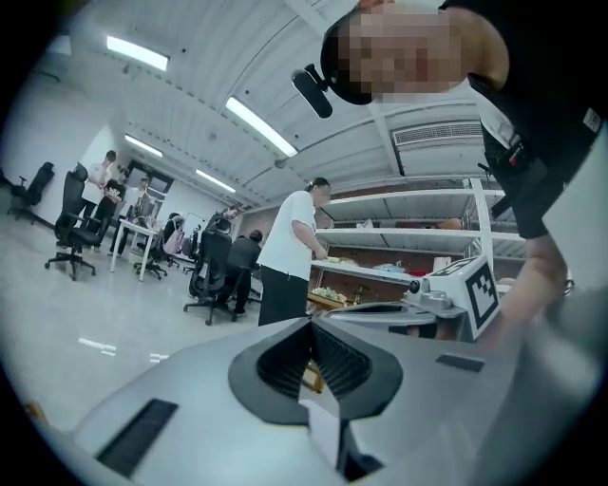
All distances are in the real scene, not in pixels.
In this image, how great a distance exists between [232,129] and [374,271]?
3.181 meters

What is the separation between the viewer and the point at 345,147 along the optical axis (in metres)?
2.032

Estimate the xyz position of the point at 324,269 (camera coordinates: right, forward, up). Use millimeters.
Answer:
(267, 2270, -356)

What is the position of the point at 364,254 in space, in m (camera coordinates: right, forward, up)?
(0.828, 2.019, -0.116)

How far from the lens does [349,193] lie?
8.607 ft

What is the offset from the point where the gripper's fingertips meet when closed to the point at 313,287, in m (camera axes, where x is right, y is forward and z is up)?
(0.099, 2.309, -0.641)

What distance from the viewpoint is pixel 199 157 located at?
2.854 metres

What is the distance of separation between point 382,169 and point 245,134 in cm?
256.6

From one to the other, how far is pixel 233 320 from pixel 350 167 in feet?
10.235

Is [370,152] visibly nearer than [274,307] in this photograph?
No

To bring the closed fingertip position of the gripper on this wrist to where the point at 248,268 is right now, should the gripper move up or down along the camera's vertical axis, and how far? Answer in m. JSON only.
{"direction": "down", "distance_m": 0.211}

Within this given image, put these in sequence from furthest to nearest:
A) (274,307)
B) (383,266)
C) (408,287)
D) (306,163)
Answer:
(306,163)
(408,287)
(383,266)
(274,307)

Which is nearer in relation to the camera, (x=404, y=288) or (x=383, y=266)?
(x=383, y=266)

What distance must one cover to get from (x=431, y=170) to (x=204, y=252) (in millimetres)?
3148

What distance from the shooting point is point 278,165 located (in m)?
2.275

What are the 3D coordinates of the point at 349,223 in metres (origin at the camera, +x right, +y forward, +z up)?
(0.695, 2.344, 0.396)

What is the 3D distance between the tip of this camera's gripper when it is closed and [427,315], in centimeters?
10.3

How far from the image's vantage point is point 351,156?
2.175m

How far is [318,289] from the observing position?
178.2 cm

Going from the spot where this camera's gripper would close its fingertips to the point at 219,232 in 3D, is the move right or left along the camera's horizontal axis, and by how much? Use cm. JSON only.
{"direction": "left", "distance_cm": 95.9}

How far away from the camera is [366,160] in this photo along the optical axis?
85.41 inches

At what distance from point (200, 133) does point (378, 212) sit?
12.035ft

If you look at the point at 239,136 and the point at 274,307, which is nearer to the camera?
the point at 274,307

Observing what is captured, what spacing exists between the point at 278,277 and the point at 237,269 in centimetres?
106.8

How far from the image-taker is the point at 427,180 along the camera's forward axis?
5.390 ft

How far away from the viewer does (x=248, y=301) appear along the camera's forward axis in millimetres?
2561

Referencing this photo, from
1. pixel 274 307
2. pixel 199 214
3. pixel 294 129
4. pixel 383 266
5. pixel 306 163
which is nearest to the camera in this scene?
pixel 274 307
